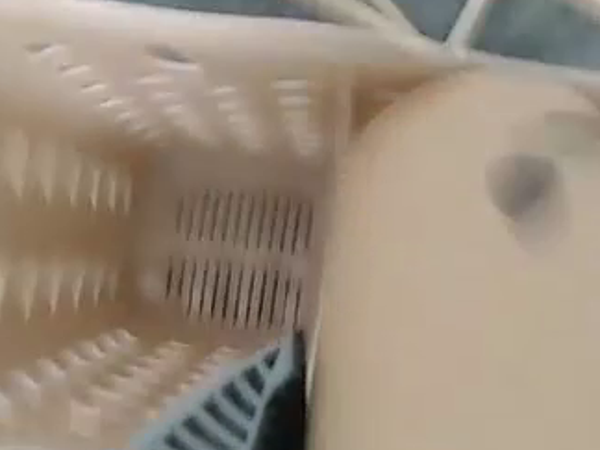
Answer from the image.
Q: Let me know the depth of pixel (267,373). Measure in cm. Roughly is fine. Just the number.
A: 12
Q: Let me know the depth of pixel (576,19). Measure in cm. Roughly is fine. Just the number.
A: 29
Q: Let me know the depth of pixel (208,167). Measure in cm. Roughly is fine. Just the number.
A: 29
